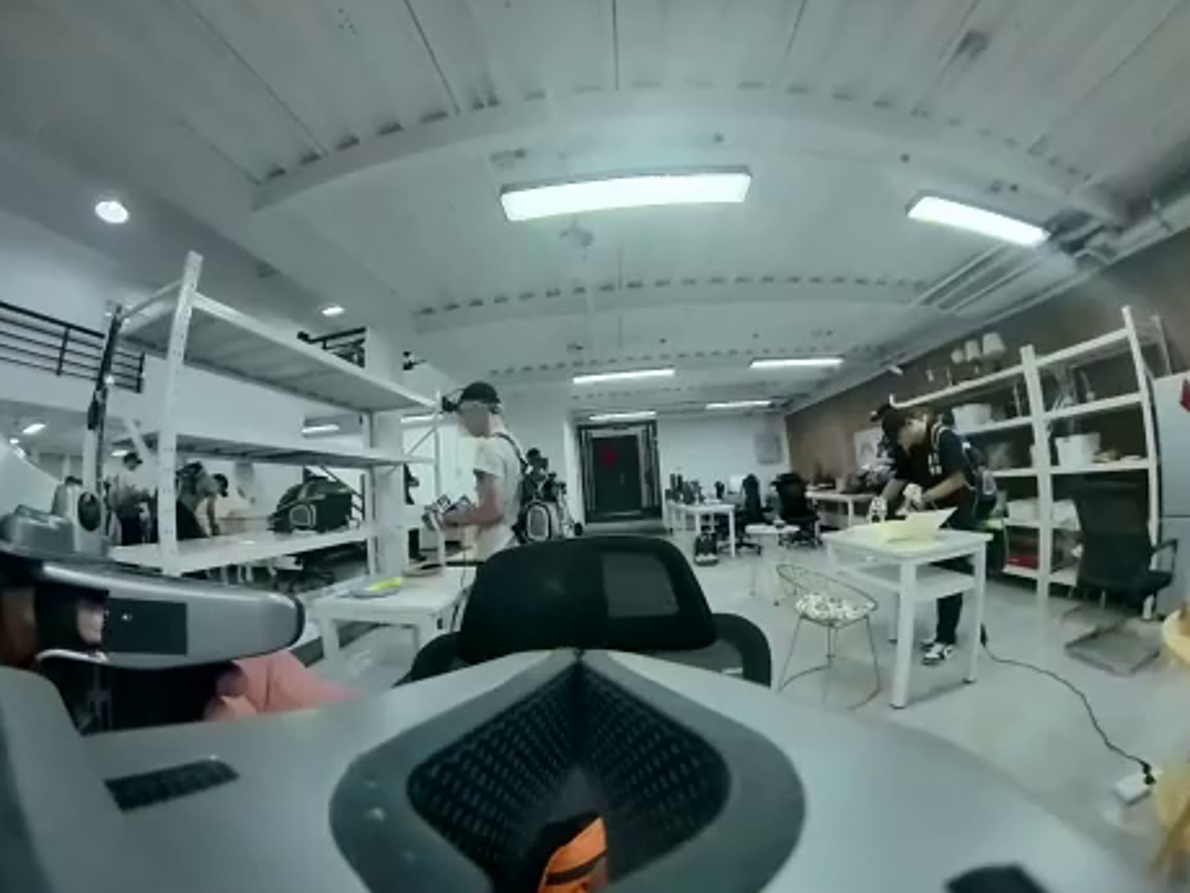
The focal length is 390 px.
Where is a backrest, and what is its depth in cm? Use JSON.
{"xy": [614, 591], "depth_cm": 54.5}
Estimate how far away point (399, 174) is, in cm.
180.0
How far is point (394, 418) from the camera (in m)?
3.063
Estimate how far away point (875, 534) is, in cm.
178.3
